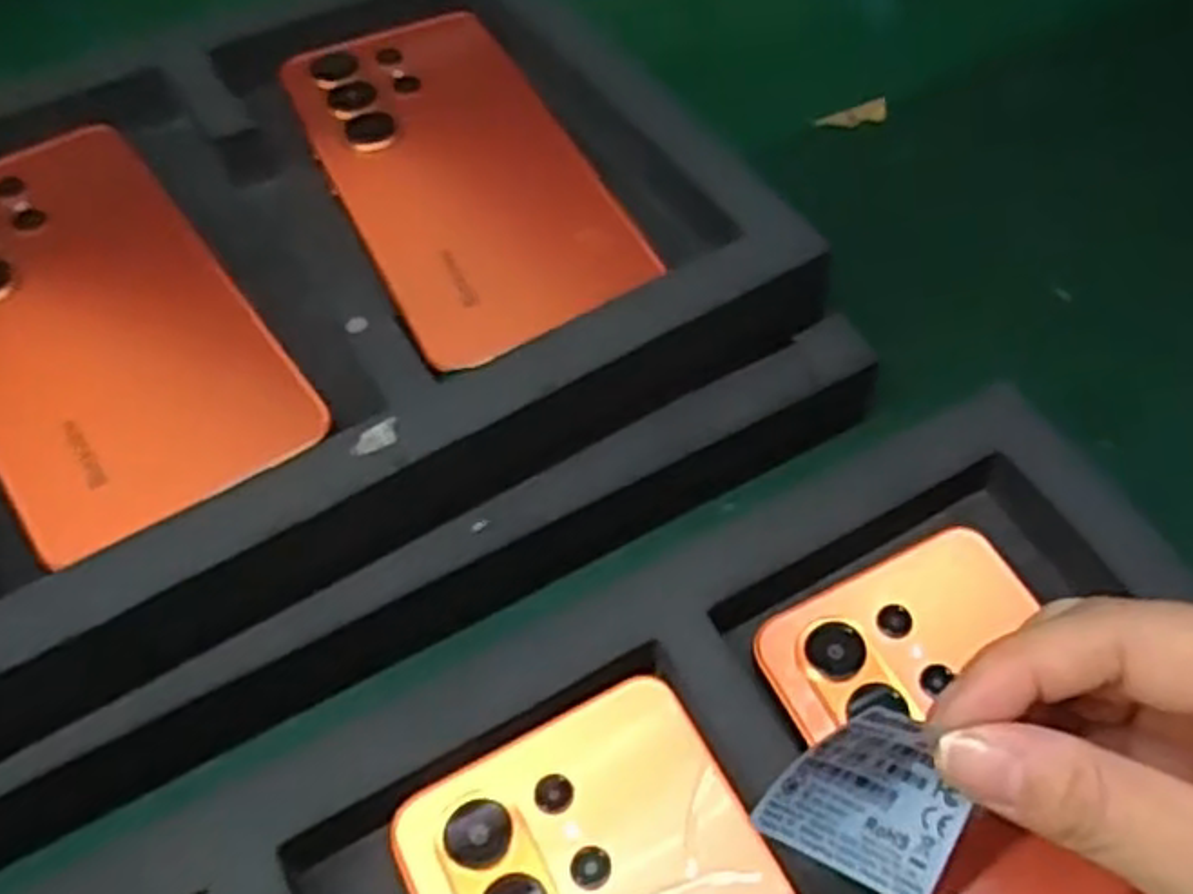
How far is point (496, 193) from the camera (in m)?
0.36
